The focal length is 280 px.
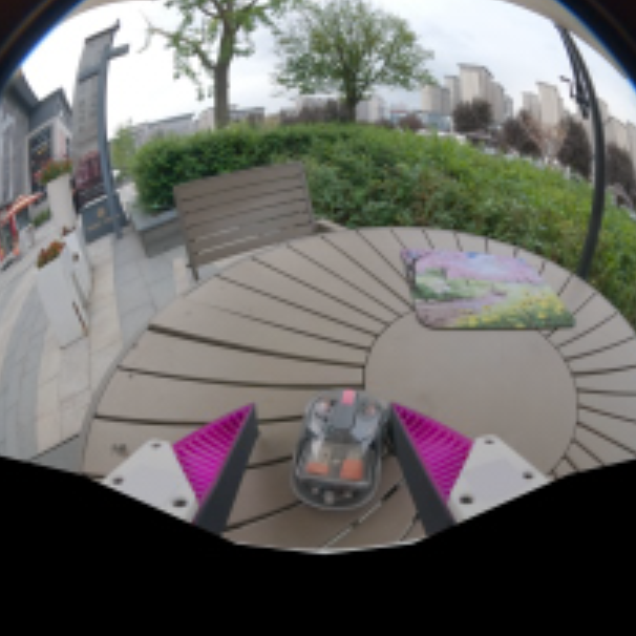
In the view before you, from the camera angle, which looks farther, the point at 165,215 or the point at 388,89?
the point at 388,89

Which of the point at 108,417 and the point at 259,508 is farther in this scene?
the point at 108,417

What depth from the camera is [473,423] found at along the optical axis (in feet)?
0.641

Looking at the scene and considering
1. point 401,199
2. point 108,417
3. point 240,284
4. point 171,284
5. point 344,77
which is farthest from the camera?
point 344,77

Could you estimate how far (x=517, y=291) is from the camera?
0.341 meters

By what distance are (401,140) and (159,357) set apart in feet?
10.665

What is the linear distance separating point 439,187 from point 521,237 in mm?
708

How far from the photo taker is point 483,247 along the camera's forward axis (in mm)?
482

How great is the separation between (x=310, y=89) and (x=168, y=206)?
168.35 inches

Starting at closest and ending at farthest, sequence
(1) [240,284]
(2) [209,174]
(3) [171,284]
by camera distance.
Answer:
(1) [240,284] < (3) [171,284] < (2) [209,174]

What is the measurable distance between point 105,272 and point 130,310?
1.285 metres

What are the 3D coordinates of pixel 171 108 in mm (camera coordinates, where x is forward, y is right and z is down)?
(3469, -2852, -3928)

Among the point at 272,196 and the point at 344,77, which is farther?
the point at 344,77

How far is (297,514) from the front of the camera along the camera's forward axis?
151 mm

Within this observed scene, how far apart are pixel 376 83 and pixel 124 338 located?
21.920ft

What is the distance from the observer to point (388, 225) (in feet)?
6.602

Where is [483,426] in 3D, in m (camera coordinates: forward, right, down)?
(0.191, 0.140, 0.095)

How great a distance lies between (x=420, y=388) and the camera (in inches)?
9.23

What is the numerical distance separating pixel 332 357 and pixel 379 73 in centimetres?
690.2

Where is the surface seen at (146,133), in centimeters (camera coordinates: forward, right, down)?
(347.4, -327.9, -339.0)

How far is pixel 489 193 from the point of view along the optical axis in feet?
4.883

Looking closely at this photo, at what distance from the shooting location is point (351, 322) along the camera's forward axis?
1.039 feet

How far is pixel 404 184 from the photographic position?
186.6 cm
